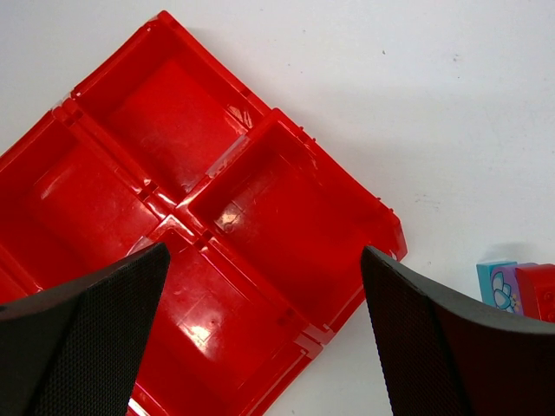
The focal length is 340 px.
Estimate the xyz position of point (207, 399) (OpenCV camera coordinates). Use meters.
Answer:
(-0.063, 0.174, 0.310)

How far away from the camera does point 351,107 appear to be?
370 millimetres

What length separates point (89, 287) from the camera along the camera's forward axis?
9.3 cm

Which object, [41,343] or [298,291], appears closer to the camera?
[41,343]

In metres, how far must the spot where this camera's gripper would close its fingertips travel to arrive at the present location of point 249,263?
0.127

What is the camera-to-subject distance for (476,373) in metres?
0.063

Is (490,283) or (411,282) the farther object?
(490,283)

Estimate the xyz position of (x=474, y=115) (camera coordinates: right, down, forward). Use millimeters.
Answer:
(219, -104, 371)

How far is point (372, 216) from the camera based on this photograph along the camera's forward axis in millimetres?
293

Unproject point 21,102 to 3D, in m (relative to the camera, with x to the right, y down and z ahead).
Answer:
(-0.277, -0.117, 0.365)

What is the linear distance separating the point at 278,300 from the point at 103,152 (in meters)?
0.189

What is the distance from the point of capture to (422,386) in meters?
0.086

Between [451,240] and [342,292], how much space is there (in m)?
0.134

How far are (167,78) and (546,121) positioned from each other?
0.419 m

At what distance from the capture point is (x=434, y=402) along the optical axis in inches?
3.17

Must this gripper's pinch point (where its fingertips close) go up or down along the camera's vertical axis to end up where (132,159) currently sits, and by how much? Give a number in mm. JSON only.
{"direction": "up", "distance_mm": 60}

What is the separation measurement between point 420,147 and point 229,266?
0.799ft

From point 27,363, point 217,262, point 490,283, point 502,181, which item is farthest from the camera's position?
point 502,181

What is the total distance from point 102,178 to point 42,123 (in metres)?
0.072

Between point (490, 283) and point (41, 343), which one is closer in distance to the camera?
point (41, 343)

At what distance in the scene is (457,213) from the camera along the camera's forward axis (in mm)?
359

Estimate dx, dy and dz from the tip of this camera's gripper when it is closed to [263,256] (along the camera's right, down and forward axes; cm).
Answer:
(-0.7, 3.0, 19.5)

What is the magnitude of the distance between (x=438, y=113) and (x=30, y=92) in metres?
0.447

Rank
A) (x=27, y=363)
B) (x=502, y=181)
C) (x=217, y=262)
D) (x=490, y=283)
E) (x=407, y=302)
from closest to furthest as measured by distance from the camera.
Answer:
1. (x=27, y=363)
2. (x=407, y=302)
3. (x=217, y=262)
4. (x=490, y=283)
5. (x=502, y=181)

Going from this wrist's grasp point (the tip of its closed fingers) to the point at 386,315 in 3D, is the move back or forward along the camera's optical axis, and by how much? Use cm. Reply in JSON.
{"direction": "back", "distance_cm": 3.4}

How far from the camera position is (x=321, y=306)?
1.078 ft

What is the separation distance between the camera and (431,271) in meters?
0.351
